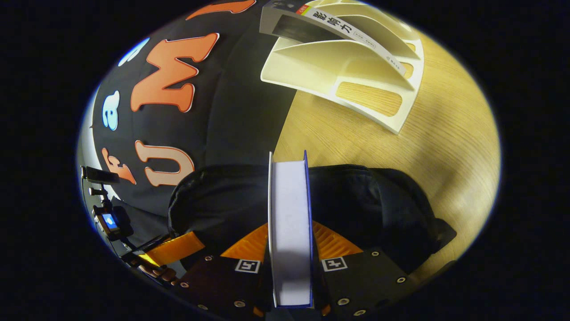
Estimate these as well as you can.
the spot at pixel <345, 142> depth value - 0.256 m
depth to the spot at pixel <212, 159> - 0.562 m
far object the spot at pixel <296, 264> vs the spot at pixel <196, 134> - The spot at pixel <196, 134>
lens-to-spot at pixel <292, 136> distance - 0.494 m
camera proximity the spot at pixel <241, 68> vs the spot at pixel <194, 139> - The spot at pixel <241, 68>
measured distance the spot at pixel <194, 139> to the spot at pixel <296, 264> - 0.567 m
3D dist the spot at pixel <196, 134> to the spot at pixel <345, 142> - 0.509 m
